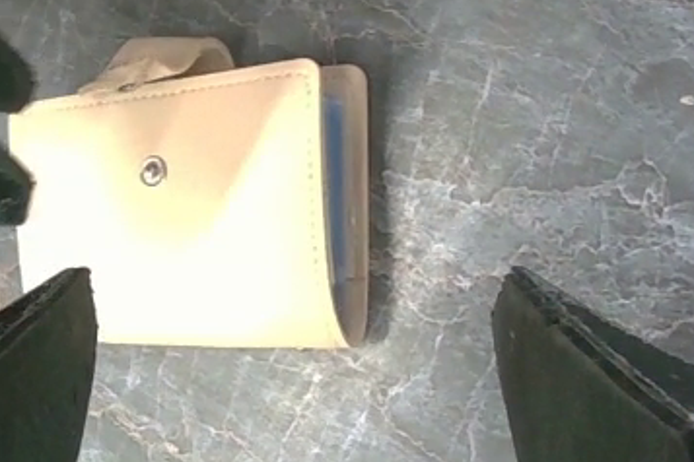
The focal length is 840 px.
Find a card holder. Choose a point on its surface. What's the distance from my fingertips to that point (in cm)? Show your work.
Where the fingertips would meet: at (294, 283), depth ≈ 15.0 cm
Card holder: at (195, 162), depth ≈ 22.6 cm
Forward = object depth − fingertip depth = 22.6 − 15.0 = 7.6 cm
Right of the fingertips ≈ -2.7 cm
Down from the fingertips ≈ -2.4 cm
Straight-line distance = √(forward² + right² + down²) = √(7.6² + (-2.7)² + (-2.4)²) = 8.4 cm
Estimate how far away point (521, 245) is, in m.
0.209
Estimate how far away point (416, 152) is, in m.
0.223
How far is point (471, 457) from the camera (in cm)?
21.1
